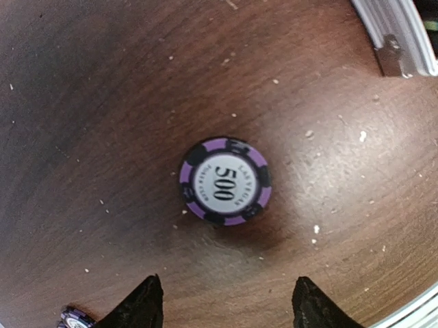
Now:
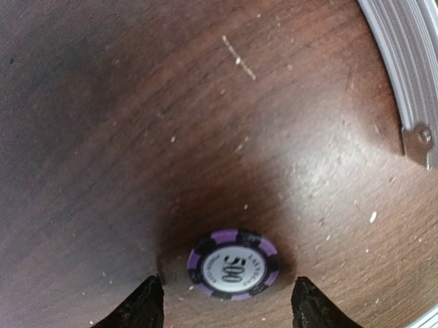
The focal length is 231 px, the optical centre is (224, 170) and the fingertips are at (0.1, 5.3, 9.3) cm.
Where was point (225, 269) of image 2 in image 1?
[216, 182]
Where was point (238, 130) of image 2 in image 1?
[225, 47]
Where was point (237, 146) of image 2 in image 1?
[224, 60]
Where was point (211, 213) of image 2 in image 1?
[202, 122]
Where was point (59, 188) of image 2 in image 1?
[71, 113]
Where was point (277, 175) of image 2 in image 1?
[261, 85]
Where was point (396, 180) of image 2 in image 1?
[380, 100]
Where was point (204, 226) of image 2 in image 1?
[197, 136]
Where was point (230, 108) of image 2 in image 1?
[218, 30]
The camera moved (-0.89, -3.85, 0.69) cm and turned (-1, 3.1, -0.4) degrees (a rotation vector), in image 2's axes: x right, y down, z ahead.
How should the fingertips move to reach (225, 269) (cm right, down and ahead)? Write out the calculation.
In image 1: (216, 182)
Lens distortion: small
Corrected for the turn = (216, 182) rotated by (1, -3.1, 0.4) degrees = (203, 178)
Shift in y = 178 − 269 = -91 px
Pixels from centre = 178 − 170 = 8 px
Depth = (focal length × move down − pixels from centre × move ahead) ÷ shift = (231 × (-3.85) − 8 × 0.69) ÷ (-91) = (-889.35 − 5.52) ÷ (-91) = -894.87 ÷ (-91) = 9.8 cm
Right of the camera ≈ 0.0 cm
Down from the camera ≈ 4.5 cm
From the fingertips = (right, down, depth) − fingertips = (0.0, 4.5, 9.8) − (0.1, 5.3, 9.3) = (-0.1, -0.8, 0.5) cm
Between the fingers? maybe
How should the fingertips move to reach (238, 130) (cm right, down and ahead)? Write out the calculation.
In image 1: (225, 47)
Lens distortion: too large to triangulate
Depth ≈ 7.8 cm
Right of the camera = (x − centre x) × depth ÷ focal length = (238 − 224) × 7.8 ÷ 231 = 0.5 cm
Down from the camera = (y − centre y) × depth ÷ focal length = (130 − 170) × 7.8 ÷ 231 = -1.4 cm
From the fingertips = (right, down, depth) − fingertips = (0.5, -1.4, 7.8) − (0.1, 5.3, 9.3) = (0.4, -6.7, -1.5) cm
Between the fingers? no
